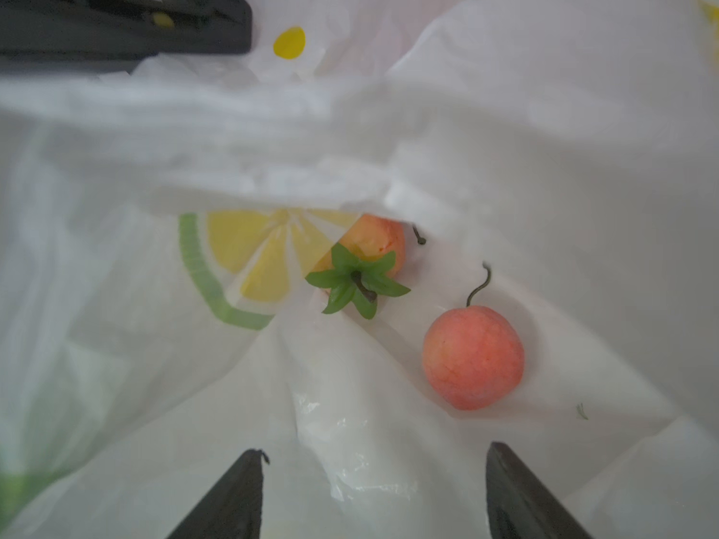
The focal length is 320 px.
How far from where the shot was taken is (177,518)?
15.2 cm

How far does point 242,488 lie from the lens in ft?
0.246

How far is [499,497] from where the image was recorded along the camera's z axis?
0.269ft

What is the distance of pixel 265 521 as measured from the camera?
0.456 feet

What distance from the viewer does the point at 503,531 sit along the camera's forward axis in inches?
3.18
